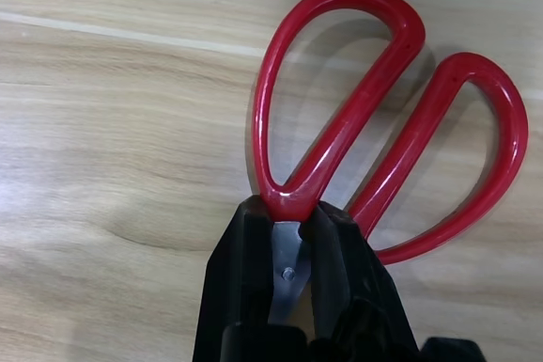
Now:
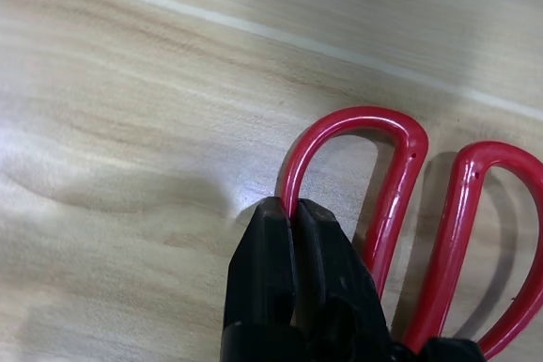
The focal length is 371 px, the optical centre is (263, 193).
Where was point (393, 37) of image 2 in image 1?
[469, 23]
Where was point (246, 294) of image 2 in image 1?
on the gripper
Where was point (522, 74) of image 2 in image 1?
out of view
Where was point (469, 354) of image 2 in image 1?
on the gripper
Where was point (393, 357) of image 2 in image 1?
on the gripper
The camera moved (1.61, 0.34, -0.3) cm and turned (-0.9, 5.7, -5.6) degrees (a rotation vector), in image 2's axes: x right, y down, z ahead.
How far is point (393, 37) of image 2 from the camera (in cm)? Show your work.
Match in image 1: (469, 23)
Lens distortion: small
Without the rotation = (469, 23) rotated by (0.9, -5.7, 5.6) degrees = (439, 43)
Disparity in x = 439 - 393 = 46 px
Pixels from centre = 439 - 263 = 176 px
Depth = (focal length × move right - pixels from centre × move ahead) / disparity = (371 × 1.61 - 176 × (-0.3)) / 46 = (597.31 - (-52.8)) / 46 = 650.11 / 46 = 14.1 cm
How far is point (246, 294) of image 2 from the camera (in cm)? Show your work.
Match in image 1: it moves with the camera, so can't triangulate
Depth by eye ≈ 8.0 cm
